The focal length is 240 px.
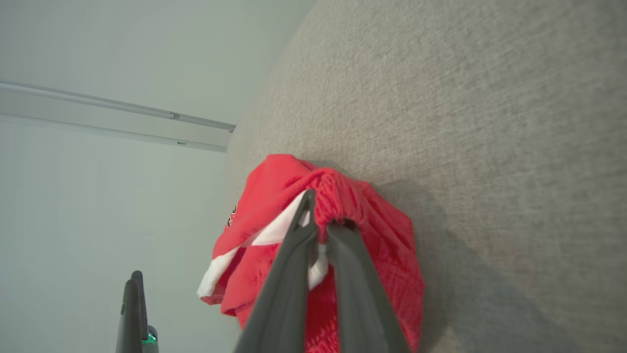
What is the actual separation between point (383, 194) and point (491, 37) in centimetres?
8.6

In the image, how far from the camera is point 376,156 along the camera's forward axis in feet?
0.470

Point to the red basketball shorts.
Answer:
(381,236)

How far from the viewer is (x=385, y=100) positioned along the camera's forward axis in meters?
0.144

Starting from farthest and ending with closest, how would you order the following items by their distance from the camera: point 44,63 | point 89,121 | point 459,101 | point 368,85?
point 89,121 > point 44,63 > point 368,85 > point 459,101

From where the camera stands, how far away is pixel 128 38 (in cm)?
65.5

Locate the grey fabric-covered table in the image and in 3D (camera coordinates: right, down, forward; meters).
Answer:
(489, 123), at (0.071, -0.021, 0.095)

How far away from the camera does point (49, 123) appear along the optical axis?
0.752m

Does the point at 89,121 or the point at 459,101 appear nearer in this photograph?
the point at 459,101

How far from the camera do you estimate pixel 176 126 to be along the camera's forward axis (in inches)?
41.90

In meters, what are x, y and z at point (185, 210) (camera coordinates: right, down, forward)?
(-0.533, 0.146, 1.013)

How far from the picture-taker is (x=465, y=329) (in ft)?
0.304

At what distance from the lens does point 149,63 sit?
74.4 cm

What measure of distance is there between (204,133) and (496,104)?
1.200 m

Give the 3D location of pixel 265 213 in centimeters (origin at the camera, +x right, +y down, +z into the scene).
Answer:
(-2.8, 2.3, 14.5)

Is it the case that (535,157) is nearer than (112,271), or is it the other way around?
(535,157)

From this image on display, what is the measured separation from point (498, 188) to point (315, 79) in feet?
0.587

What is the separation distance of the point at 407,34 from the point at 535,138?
3.63 inches

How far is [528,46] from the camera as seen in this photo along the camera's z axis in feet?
0.285
